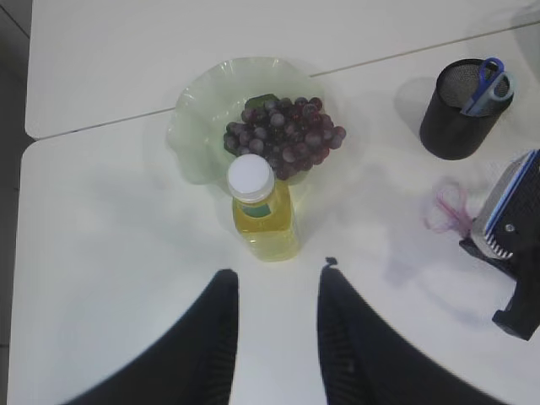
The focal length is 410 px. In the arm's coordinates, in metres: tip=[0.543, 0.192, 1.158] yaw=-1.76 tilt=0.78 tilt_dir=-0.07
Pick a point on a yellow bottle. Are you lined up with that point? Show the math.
Yellow bottle: pixel (261, 211)
Going straight down, the gripper lands at: (313, 355)
Offset right in the picture ≈ -0.042 m
Offset up in the picture ≈ 0.121 m
Picture right, in the arm's axes = (cos(yaw), sin(yaw)) = (cos(-1.76), sin(-1.76)) = (-0.188, -0.982)
Picture up, in the arm's axes = (-sin(yaw), cos(yaw)) = (0.982, -0.188)
Move = offset right · picture right + offset up · picture up = -0.042 · (-0.188, -0.982) + 0.121 · (0.982, -0.188) = (0.127, 0.018) m
Goal = tip + move = (0.543, 0.192) + (0.127, 0.018) = (0.670, 0.210) m
Distance to move = √(0.127² + 0.018²) = 0.128 m
Lined up (within 0.02 m)? 0.128 ≥ 0.02, so no
